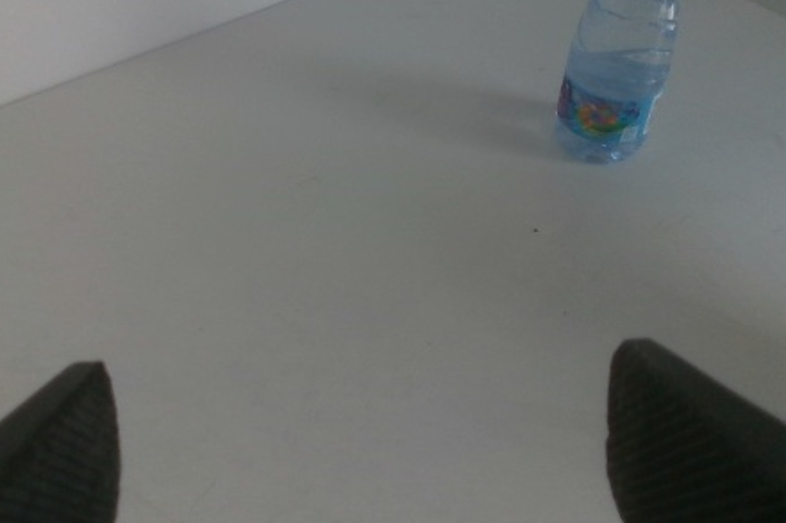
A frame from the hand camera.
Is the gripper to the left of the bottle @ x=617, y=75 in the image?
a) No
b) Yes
b)
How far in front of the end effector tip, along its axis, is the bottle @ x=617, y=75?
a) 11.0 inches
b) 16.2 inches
b)
